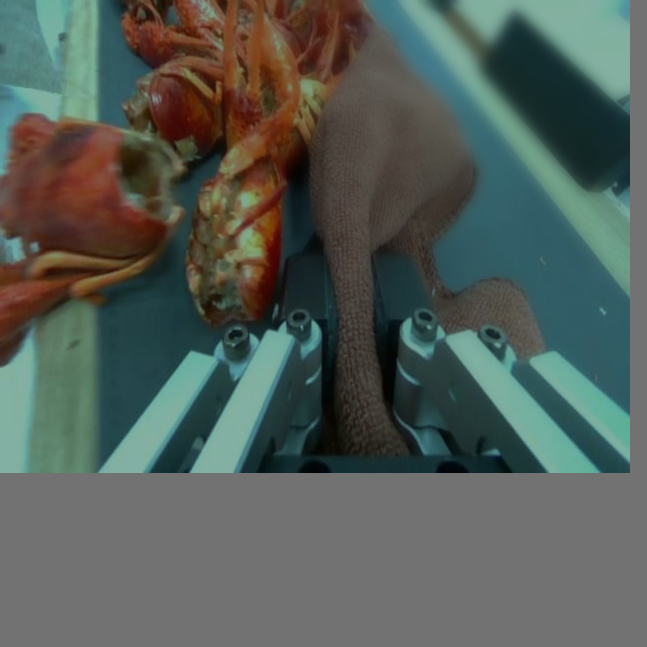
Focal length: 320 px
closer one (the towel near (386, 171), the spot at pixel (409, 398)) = the spot at pixel (409, 398)
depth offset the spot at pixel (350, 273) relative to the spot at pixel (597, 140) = -13 inches
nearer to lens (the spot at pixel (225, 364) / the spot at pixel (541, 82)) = the spot at pixel (225, 364)
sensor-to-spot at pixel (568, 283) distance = 9 inches
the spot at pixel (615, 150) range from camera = 17 inches
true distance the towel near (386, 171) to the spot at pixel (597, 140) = 19 inches
